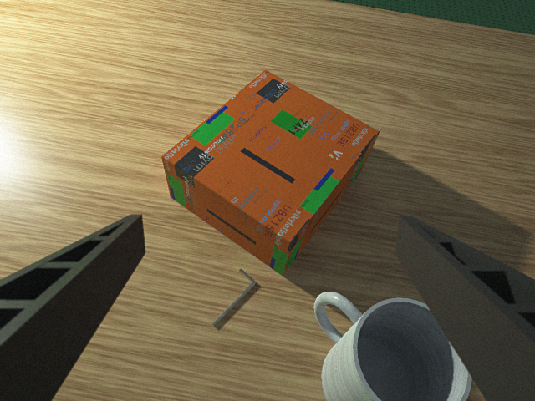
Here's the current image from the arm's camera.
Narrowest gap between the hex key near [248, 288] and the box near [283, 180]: 0.8 inches
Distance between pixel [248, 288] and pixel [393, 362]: 6.1 inches
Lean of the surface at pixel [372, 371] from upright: 90°
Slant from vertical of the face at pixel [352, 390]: 0°
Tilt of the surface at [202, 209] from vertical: 0°
